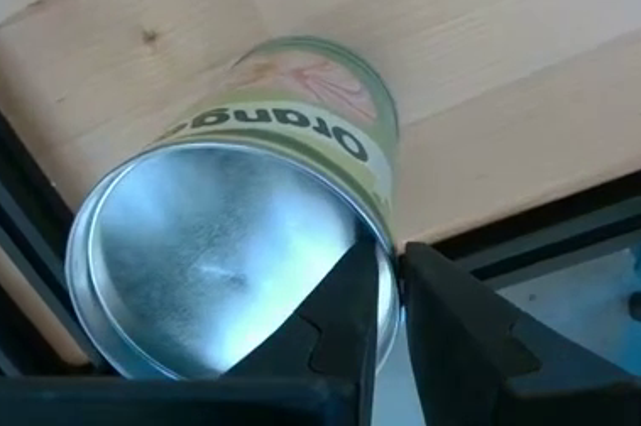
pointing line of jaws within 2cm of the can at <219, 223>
Nope.
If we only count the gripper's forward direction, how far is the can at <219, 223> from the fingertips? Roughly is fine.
Roughly 1cm.
